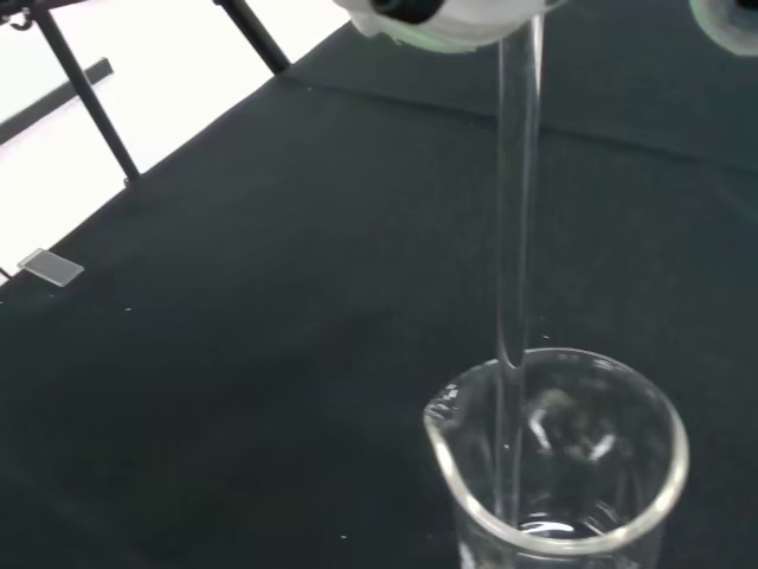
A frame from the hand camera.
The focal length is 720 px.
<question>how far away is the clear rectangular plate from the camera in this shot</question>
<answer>0.453 metres</answer>
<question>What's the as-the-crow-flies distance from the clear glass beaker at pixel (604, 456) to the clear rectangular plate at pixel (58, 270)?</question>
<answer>0.354 metres</answer>
